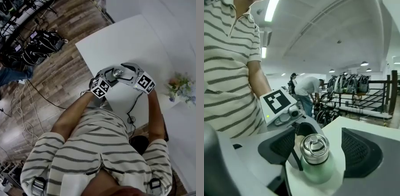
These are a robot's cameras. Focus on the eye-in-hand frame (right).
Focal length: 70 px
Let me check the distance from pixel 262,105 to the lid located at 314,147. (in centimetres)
approx. 14.0 centimetres
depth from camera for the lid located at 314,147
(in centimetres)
approx. 9.6 centimetres
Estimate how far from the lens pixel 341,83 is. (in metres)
approx. 1.378 metres
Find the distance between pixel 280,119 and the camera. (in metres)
approx. 0.164 metres
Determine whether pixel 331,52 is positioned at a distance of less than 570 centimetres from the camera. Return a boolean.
true
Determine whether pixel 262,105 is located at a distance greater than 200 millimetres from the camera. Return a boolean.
false
